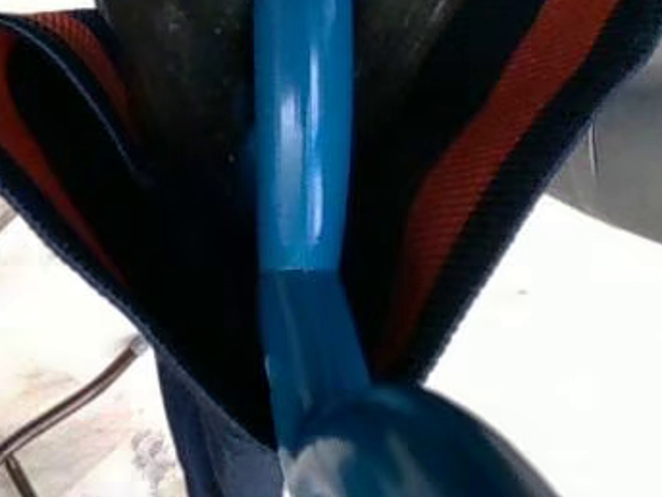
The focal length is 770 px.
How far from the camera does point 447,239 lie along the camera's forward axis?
88mm

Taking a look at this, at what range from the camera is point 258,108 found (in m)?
0.069

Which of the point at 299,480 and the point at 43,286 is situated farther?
the point at 43,286

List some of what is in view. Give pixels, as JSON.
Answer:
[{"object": "blue hanger", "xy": [305, 174]}]

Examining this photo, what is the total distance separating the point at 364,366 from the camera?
0.078 meters

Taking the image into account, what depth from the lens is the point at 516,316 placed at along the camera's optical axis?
122.4cm

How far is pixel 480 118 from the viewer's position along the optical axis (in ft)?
0.303

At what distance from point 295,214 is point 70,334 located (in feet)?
3.403

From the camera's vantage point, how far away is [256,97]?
0.069 metres

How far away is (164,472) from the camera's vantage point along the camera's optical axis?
1235 millimetres

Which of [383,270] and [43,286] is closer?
[383,270]

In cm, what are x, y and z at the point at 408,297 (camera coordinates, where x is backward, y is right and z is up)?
(-8.8, 0.8, -0.5)

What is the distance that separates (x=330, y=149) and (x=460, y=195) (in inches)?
0.92

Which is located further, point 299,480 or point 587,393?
point 587,393

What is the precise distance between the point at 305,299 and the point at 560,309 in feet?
3.960

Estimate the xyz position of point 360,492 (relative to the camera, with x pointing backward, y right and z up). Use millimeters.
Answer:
(-67, 2, -20)

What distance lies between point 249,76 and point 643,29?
2.06 inches

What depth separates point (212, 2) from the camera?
0.063 meters
